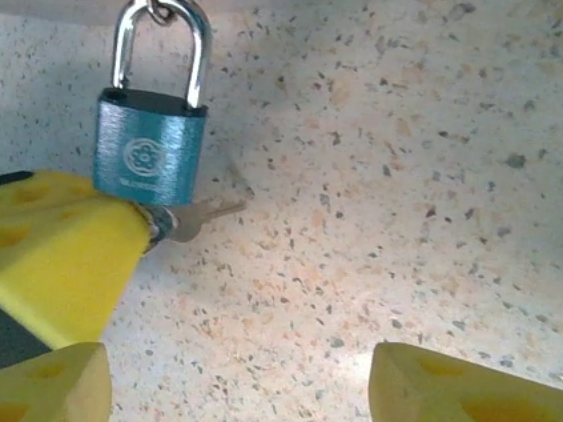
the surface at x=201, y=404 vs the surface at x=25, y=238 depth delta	7.8 centimetres.
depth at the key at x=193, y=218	18.4 centimetres.
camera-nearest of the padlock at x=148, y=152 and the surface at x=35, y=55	The padlock at x=148, y=152.
